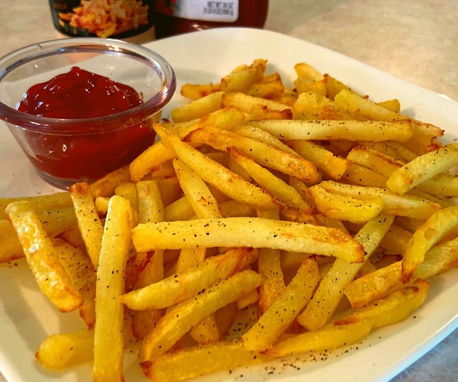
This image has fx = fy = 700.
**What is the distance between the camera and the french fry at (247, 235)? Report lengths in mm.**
Its depth is about 238 mm.

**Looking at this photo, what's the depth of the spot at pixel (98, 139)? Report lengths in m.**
Close to 0.302 m.

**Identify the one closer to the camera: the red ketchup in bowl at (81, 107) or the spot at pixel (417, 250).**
That's the spot at pixel (417, 250).

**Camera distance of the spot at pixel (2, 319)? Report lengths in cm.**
It's about 24.1 cm away.

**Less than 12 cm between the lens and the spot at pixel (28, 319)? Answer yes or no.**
No.

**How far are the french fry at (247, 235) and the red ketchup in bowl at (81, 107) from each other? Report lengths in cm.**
Looks like 11.2 cm.

